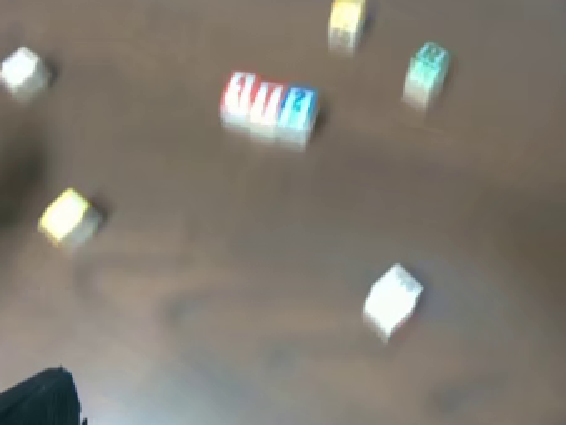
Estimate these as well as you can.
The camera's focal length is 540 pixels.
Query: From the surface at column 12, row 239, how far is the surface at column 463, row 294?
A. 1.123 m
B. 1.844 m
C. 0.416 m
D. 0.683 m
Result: C. 0.416 m
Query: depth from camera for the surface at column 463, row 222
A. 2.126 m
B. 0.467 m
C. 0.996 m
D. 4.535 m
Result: B. 0.467 m
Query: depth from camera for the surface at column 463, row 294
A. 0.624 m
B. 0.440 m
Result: B. 0.440 m
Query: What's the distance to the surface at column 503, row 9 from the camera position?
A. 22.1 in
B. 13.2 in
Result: A. 22.1 in
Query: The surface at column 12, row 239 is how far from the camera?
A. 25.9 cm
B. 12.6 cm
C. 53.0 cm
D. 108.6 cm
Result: C. 53.0 cm
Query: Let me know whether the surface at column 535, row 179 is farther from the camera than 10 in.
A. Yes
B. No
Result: A. Yes
